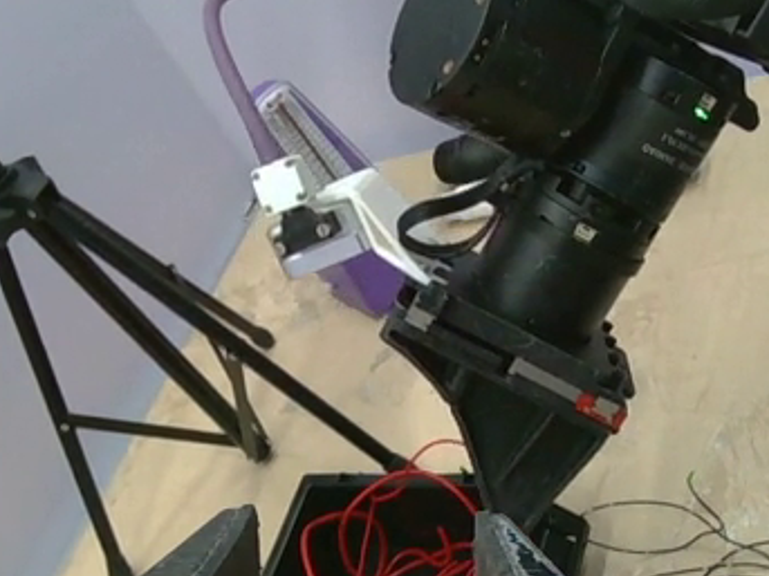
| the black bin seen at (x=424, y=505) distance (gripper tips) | 0.392m. |
